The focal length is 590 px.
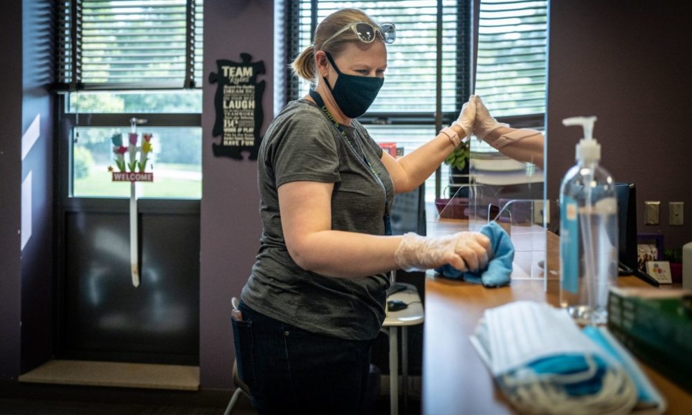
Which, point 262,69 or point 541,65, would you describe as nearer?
point 541,65

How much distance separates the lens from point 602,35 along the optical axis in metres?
2.68

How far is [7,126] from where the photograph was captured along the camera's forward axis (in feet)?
10.3

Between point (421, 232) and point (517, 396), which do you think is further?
point (421, 232)

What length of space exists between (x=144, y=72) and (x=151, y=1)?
402mm

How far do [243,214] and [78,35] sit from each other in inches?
58.2

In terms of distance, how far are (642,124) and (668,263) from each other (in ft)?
2.15

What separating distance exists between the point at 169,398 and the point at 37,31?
213cm

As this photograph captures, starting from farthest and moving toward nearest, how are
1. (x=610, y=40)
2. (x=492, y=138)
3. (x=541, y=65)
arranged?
1. (x=610, y=40)
2. (x=492, y=138)
3. (x=541, y=65)

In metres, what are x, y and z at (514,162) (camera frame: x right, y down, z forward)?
(0.45, -0.12, 1.56)

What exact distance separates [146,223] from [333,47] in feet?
7.71

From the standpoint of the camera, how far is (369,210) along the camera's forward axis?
134 cm

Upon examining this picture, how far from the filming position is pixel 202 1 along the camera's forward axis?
3344 mm

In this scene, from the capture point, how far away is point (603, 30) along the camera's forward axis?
2.68 metres

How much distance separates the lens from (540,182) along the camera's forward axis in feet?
4.46

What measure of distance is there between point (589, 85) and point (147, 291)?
2.62 m

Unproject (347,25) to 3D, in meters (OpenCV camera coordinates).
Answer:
(0.00, -0.43, 1.39)

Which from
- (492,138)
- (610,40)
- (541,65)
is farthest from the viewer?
(610,40)

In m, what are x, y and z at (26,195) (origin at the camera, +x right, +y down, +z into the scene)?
(-1.73, -0.07, 3.19)

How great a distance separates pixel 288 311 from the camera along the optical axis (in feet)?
4.37

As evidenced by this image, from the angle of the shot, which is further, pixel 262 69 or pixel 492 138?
pixel 262 69

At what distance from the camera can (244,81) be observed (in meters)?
3.04

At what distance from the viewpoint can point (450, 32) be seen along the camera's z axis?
3.32m
